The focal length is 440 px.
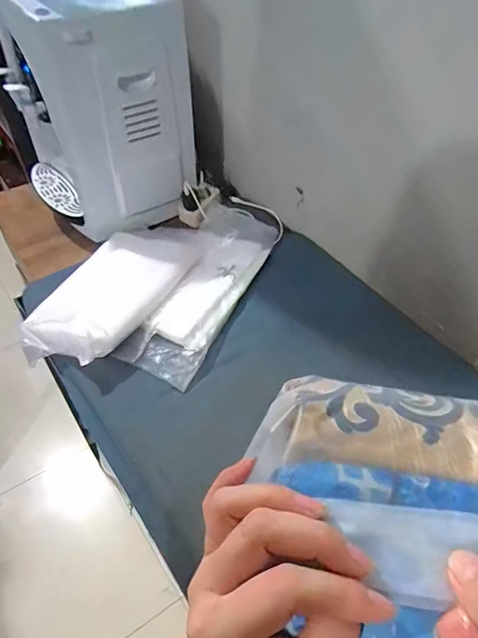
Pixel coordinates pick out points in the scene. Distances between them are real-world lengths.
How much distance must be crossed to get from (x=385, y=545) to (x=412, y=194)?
2.322 ft

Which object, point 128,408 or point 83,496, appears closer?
point 128,408

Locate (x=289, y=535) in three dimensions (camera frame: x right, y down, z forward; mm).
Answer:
(21, 91, 175)

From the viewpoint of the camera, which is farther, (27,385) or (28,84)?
(27,385)

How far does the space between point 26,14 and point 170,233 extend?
0.43 metres

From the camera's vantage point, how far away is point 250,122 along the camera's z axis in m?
1.23

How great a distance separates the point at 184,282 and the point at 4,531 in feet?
3.60

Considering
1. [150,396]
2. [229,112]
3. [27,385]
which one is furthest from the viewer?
[27,385]

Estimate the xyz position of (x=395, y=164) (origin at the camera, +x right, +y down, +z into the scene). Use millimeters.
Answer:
(307, -294, 911)

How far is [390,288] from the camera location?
855 mm

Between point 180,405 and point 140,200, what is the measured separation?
645 millimetres

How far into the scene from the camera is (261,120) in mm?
1182

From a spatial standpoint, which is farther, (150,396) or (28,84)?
(28,84)

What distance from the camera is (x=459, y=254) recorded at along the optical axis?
2.435 ft

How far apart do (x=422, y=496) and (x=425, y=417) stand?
0.149 feet

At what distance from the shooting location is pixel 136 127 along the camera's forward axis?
979mm

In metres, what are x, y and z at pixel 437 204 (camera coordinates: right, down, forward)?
(0.325, -0.181, 0.749)

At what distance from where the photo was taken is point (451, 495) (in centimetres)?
20.0

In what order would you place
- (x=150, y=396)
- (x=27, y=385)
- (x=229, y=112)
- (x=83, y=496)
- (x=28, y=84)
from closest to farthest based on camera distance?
1. (x=150, y=396)
2. (x=28, y=84)
3. (x=229, y=112)
4. (x=83, y=496)
5. (x=27, y=385)

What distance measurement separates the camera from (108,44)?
0.86m

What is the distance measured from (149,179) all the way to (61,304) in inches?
16.33

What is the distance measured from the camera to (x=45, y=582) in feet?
4.43

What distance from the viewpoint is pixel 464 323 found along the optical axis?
0.77 meters
